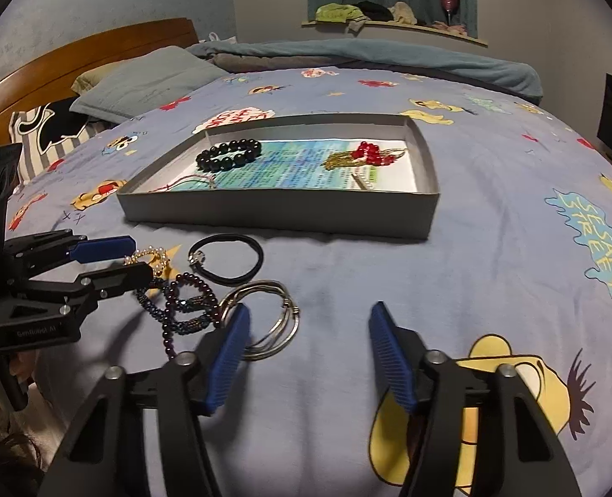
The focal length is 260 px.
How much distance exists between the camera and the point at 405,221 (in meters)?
0.153

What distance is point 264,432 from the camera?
0.100 metres

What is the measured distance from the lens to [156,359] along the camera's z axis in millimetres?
132

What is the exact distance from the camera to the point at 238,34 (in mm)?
1782

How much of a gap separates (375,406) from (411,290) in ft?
0.218

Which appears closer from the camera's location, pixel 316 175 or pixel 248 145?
pixel 316 175

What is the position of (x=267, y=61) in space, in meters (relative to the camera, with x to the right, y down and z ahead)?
(-0.185, -0.899, 0.989)

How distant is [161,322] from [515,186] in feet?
1.148

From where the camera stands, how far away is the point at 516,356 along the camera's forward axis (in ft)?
0.303

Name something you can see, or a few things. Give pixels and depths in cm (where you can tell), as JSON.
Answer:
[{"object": "silver bangles", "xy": [285, 306]}, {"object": "blue cartoon-print bedsheet", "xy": [499, 243], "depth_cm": 15.0}]

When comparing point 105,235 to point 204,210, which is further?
point 105,235

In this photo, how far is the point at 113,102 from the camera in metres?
0.606

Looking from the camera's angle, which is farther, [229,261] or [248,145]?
[248,145]

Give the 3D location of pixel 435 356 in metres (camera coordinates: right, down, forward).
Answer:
(0.042, 0.036, 0.072)

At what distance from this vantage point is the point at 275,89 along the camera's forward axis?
0.642 metres

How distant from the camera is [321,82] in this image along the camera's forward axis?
67.2cm

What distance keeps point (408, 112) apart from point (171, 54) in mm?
1205

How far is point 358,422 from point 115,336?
171 millimetres
